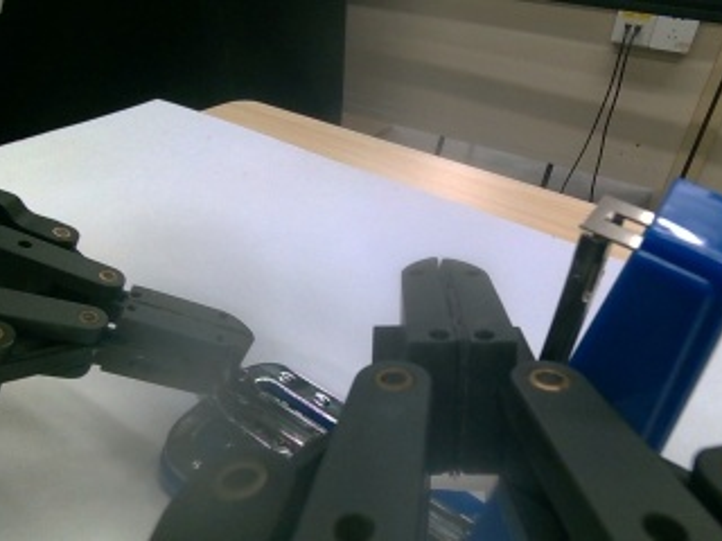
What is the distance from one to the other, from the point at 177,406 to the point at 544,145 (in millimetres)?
1347

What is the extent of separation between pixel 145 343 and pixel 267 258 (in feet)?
0.434

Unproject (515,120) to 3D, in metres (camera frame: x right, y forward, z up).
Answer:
(0.438, 1.354, 0.424)

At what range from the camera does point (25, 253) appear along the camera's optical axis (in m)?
0.147

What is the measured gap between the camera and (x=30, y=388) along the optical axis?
0.676 ft

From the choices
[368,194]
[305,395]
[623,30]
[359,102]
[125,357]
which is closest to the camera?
[125,357]

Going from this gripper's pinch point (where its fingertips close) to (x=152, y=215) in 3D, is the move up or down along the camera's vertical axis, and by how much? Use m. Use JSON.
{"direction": "up", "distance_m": 0.043}

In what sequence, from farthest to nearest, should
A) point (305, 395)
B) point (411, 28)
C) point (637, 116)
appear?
point (411, 28) → point (637, 116) → point (305, 395)

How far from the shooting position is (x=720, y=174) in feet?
3.758

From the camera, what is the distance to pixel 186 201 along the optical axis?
327mm

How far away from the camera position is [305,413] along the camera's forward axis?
17.1cm

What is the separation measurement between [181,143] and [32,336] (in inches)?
11.95

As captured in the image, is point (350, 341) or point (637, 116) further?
point (637, 116)

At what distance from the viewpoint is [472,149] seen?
1.498 m

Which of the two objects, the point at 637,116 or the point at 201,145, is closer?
the point at 201,145

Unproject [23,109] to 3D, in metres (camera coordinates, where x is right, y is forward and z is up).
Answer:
(-0.479, 0.728, 0.230)

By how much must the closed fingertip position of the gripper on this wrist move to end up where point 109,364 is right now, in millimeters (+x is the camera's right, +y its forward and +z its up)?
(-90, 36, -19)

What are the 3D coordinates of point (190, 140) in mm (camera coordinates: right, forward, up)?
(-137, 407, 105)

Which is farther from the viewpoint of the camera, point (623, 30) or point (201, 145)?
point (623, 30)

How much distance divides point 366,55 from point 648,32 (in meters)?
0.793

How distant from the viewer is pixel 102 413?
19.6 cm

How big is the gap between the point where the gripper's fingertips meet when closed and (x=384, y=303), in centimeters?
13.5

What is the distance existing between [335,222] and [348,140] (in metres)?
0.176

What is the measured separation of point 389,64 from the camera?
149.7cm

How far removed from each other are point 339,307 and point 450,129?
1.355 meters

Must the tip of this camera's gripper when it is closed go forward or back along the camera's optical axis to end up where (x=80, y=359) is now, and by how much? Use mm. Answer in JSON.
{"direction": "forward", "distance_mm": 26}

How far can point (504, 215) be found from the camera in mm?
354
